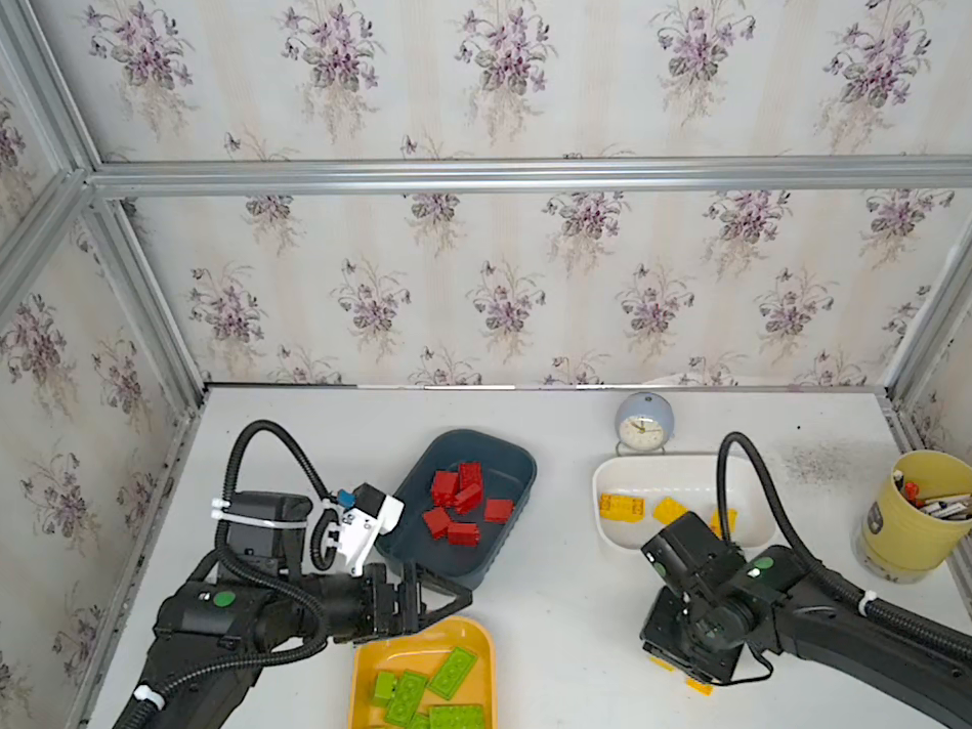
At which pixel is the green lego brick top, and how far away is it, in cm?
(444, 720), 85.8 cm
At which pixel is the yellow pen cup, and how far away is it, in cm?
(927, 502), 98.7 cm
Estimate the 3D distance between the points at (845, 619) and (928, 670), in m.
0.068
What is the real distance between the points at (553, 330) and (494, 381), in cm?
13.9
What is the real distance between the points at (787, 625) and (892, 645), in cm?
8.1
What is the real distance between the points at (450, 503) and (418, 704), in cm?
29.2
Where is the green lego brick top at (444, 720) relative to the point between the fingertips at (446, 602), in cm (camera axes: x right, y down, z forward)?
-1.4, 15.5, 10.7
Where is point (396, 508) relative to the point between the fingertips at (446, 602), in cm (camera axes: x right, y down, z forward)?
-4.6, -9.6, -2.0
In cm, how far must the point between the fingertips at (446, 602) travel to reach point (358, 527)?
11.7
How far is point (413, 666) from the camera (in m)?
0.922
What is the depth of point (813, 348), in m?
1.253
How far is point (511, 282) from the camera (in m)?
1.162
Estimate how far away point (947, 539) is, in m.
0.948
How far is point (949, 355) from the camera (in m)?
1.184
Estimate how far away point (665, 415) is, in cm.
111.6
